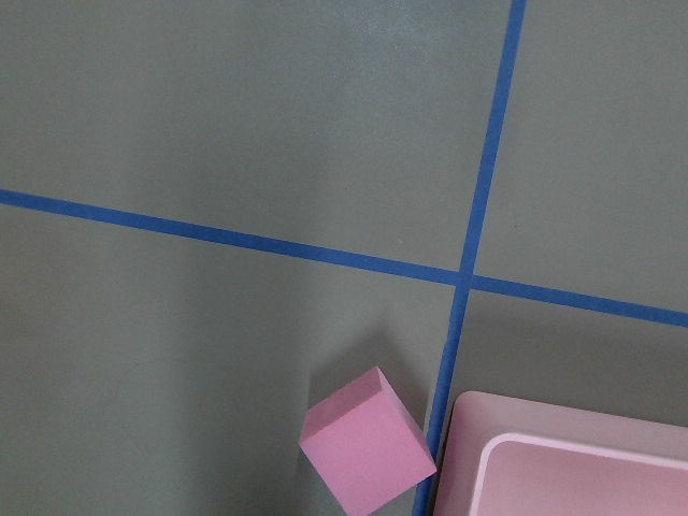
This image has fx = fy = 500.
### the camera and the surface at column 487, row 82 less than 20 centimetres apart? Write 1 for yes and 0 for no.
0

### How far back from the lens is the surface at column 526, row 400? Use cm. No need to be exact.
about 35 centimetres

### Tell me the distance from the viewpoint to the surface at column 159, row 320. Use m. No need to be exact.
about 0.36 metres

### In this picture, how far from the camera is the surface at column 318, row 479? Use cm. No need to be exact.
about 36 centimetres

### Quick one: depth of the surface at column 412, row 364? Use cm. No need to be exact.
about 36 centimetres

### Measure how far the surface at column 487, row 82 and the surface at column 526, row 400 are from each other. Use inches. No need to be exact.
about 9 inches

